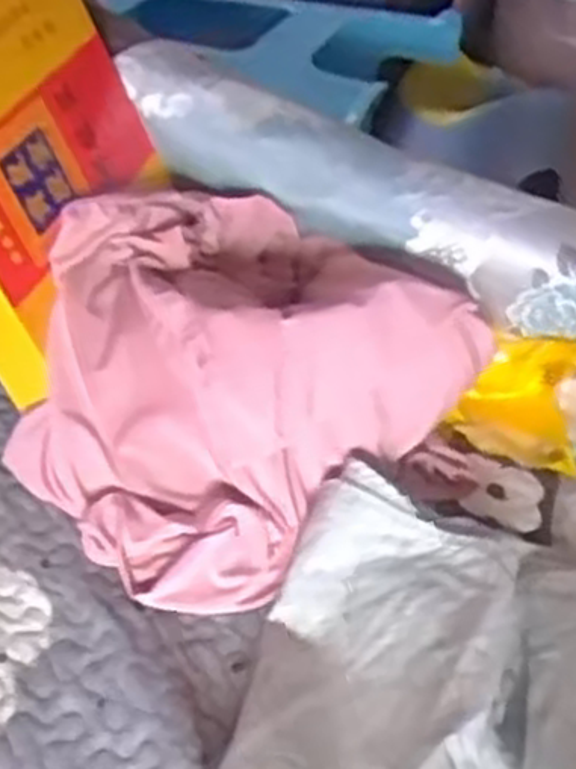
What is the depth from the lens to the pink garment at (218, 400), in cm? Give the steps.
Edges: (47, 351), (493, 351)
Physical size parallel to the image plane ≈ 28.2 cm
Apparent size = 493 − 47 = 446 px
Focal length ≈ 1150 px
Depth = focal length × physical size / apparent size = 1150 × 28.2 / 446 = 72.7 cm
